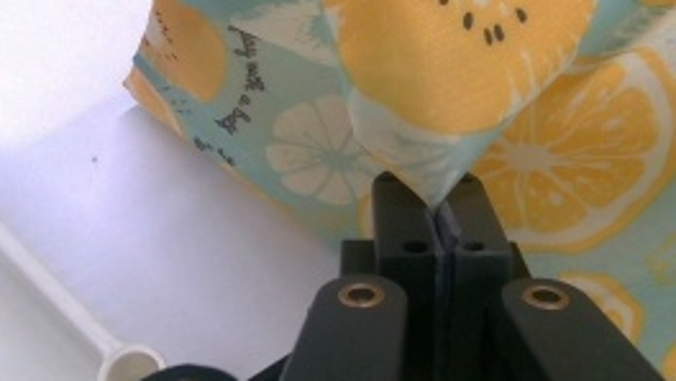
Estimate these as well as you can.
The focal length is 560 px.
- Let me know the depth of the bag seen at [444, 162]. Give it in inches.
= 3.9
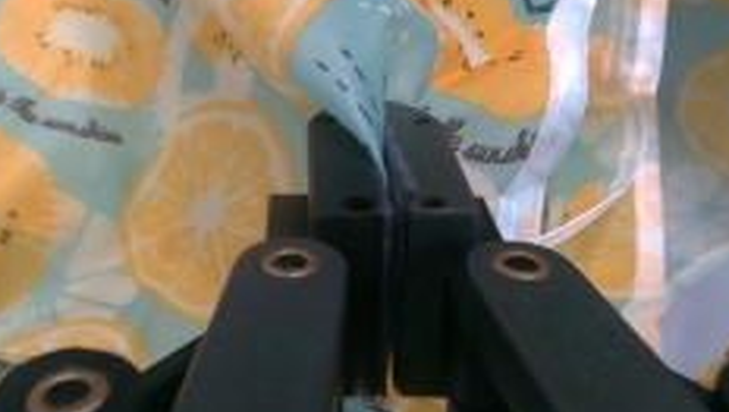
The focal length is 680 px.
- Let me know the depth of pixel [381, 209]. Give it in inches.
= 3.5
